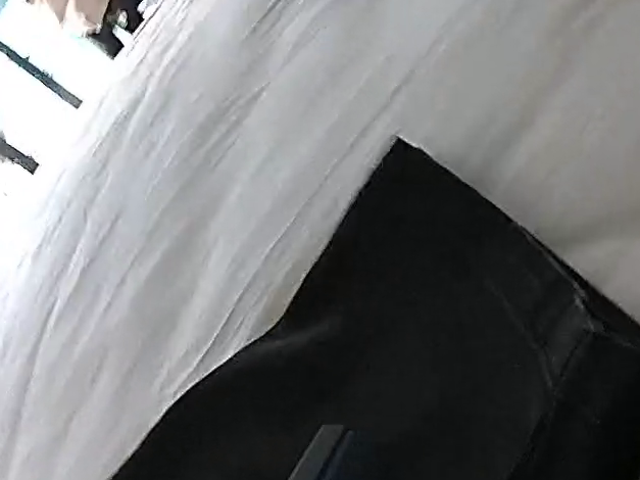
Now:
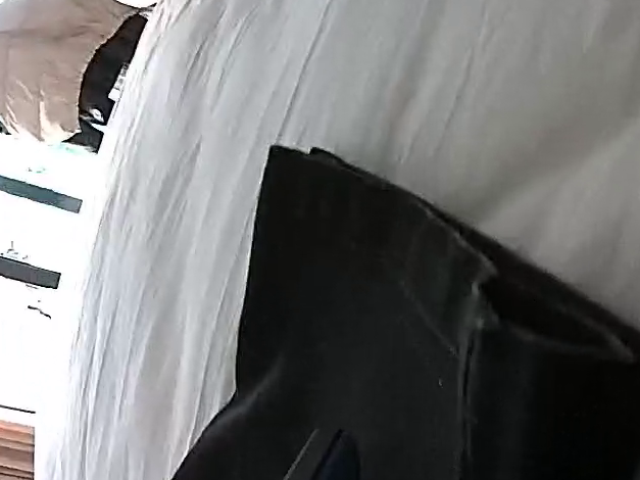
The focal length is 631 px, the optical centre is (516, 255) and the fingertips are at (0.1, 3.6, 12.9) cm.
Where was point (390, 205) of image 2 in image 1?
[494, 222]
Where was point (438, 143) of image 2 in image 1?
[539, 184]
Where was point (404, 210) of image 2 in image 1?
[508, 231]
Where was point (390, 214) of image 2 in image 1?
[491, 228]
